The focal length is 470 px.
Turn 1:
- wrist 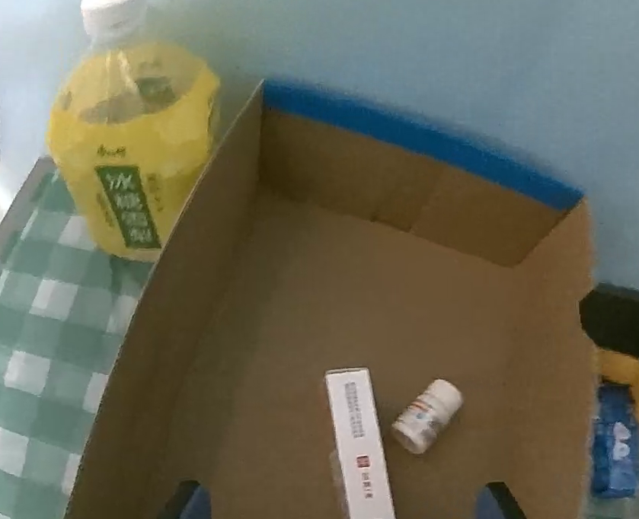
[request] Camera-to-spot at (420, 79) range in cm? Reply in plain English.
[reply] Along the camera's viewing axis, the spot at (420, 79) is 25.9 cm out.
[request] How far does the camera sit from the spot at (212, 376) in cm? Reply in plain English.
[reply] The picture puts the spot at (212, 376) at a depth of 28.7 cm.
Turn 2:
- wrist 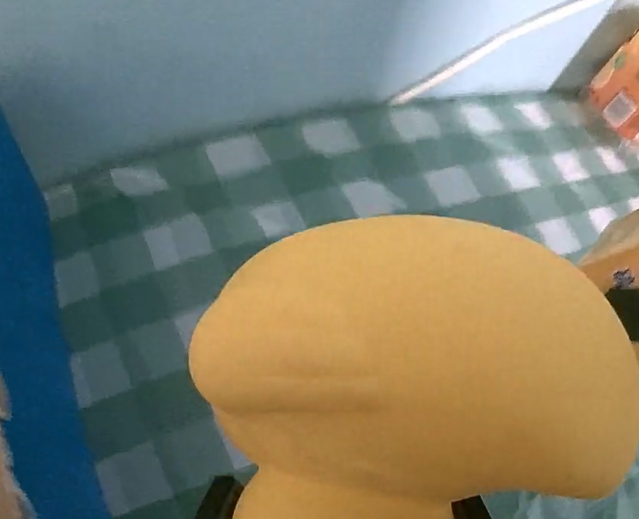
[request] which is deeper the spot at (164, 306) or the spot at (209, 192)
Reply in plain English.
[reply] Measured from the camera, the farther of the spot at (164, 306) and the spot at (209, 192) is the spot at (209, 192).
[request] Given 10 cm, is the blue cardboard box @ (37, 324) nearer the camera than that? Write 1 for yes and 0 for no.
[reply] 0
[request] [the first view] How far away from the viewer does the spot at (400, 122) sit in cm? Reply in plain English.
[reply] The spot at (400, 122) has a depth from the camera of 27.3 cm.
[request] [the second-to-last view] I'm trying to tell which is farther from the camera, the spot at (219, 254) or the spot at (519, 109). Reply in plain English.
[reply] Checking the spot at (219, 254) against the spot at (519, 109), the farther from the camera turns out to be the spot at (219, 254).
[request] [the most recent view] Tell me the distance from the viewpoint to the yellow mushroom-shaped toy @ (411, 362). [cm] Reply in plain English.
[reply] From the lens, the yellow mushroom-shaped toy @ (411, 362) is about 7.2 cm away.
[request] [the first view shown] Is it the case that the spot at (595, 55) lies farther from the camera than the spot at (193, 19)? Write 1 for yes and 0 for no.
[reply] 0
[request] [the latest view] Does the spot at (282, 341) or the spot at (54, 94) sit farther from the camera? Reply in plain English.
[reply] Out of the spot at (282, 341) and the spot at (54, 94), the one further from the camera is the spot at (54, 94).
